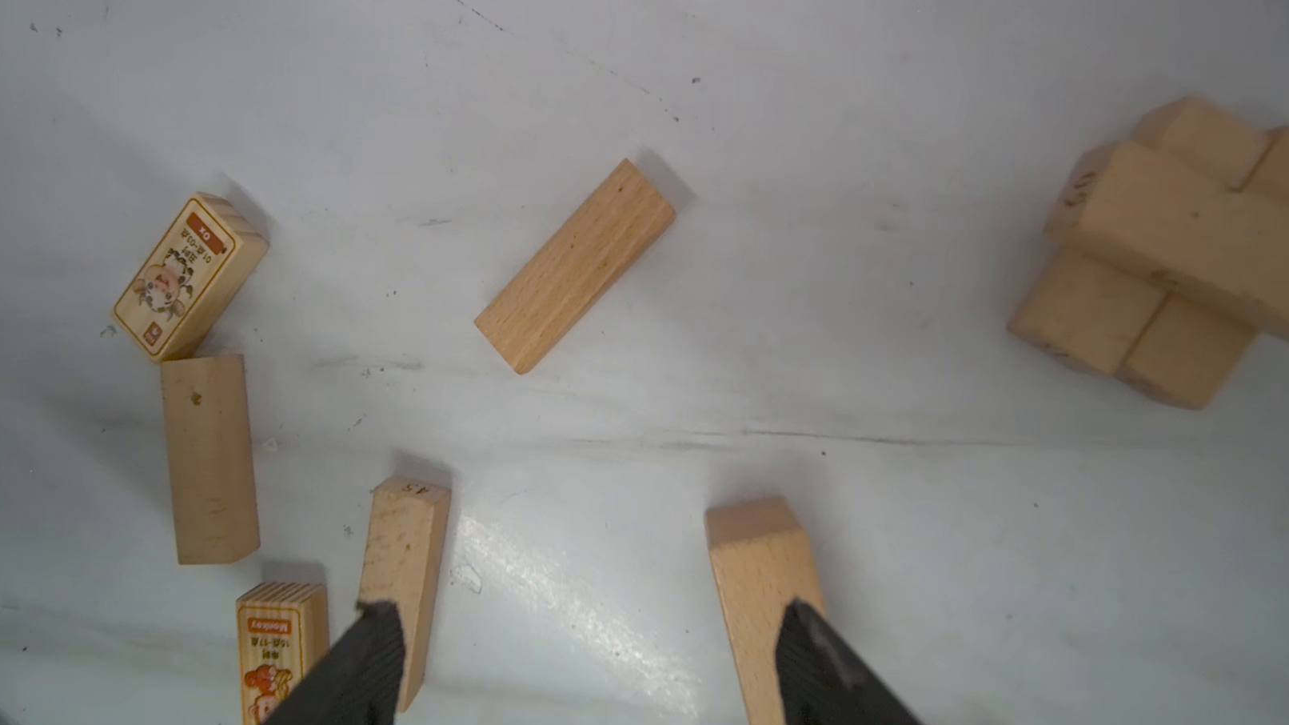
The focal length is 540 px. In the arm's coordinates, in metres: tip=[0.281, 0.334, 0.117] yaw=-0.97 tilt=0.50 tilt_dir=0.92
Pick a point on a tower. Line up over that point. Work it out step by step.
Tower: at (1200, 253)
Spot straight below the gripper: (628, 476)
Gap right in the picture ≈ 0.153 m
Gap up in the picture ≈ 0.069 m
Picture right, in the arm's axes = (cos(yaw), sin(yaw)) = (cos(-0.97), sin(-0.97)) = (0.565, -0.825)
Picture up, in the arm's axes = (-sin(yaw), cos(yaw)) = (0.825, 0.565)
Move = gap right · picture right + gap up · picture up = 0.153 · (0.565, -0.825) + 0.069 · (0.825, 0.565) = (0.143, -0.087) m
Goal = tip + move = (0.281, 0.334) + (0.143, -0.087) = (0.424, 0.247) m
Distance to move = √(0.143² + (-0.087)²) = 0.167 m
Lined up already (within 0.02 m)? 0.167 ≥ 0.02, so no
